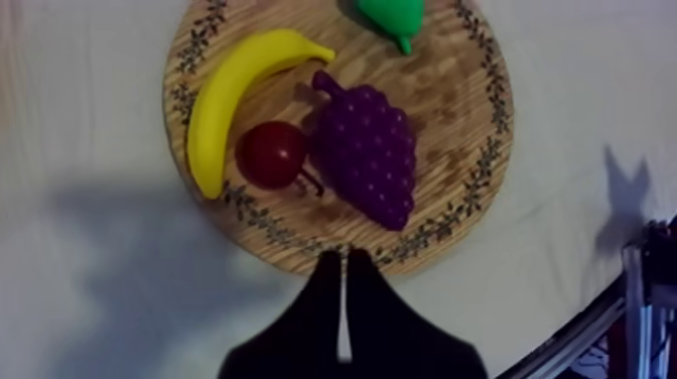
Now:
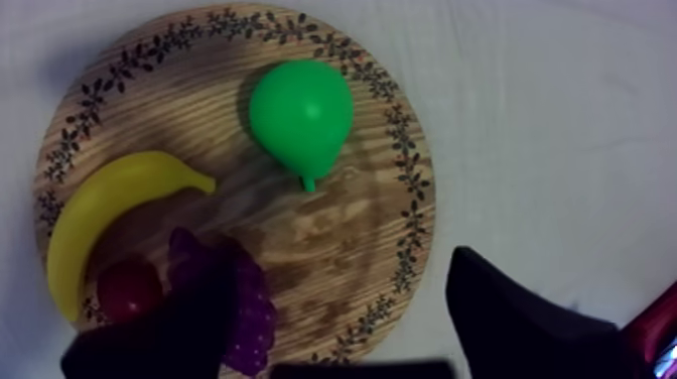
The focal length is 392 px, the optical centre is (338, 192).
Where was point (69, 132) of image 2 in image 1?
[197, 32]
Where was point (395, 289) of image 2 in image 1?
[497, 131]
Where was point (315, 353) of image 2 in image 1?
[450, 202]
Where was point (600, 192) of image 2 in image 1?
[625, 52]
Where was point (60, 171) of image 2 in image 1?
[192, 64]
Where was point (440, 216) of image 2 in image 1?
[509, 66]
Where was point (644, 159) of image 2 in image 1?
[652, 28]
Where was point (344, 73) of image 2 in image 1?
out of view
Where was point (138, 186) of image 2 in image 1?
[275, 50]
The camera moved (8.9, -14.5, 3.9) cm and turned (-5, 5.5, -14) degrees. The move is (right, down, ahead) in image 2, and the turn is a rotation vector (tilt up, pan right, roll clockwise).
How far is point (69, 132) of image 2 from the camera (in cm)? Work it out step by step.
Same point in image 1: (197, 32)
Lens distortion: too large to triangulate
Depth by eye: about 23.3 cm
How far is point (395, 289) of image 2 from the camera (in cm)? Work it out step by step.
Same point in image 1: (497, 131)
Lens distortion: too large to triangulate
Depth by eye: about 34.1 cm
